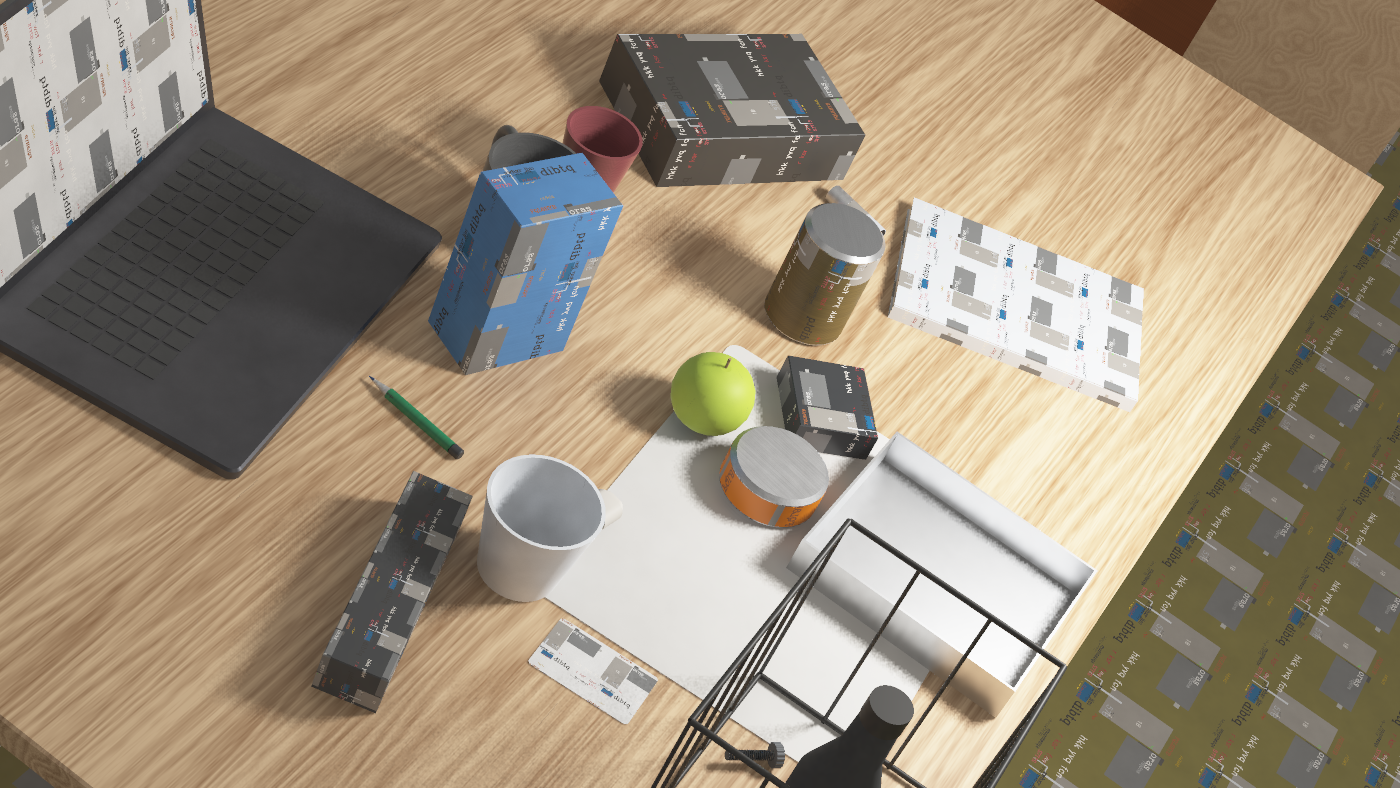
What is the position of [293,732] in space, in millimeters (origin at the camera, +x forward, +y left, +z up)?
(1519, 276, -230)

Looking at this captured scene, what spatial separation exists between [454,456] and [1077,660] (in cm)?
141.3

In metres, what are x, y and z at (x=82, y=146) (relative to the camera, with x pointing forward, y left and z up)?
(1.733, 0.479, 0.192)

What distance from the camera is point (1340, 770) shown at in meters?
2.955

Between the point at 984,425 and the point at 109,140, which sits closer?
the point at 109,140

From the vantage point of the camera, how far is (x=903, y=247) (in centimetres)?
210.5

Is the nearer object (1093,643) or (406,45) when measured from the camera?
(406,45)

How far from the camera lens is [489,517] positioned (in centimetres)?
161.4

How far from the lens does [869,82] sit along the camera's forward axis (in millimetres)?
2279

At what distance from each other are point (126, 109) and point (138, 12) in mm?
78

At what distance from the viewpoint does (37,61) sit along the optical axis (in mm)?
1651

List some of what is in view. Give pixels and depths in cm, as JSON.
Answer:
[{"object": "tray", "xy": [959, 555], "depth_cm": 184.5}, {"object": "box", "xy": [523, 261], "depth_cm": 172.7}]

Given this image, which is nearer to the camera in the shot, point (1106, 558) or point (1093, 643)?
point (1106, 558)

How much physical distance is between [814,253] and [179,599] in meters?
0.630

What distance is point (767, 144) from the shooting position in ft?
6.773

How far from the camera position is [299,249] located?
5.977 feet

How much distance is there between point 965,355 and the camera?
2.032 meters

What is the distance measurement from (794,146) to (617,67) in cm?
18.2
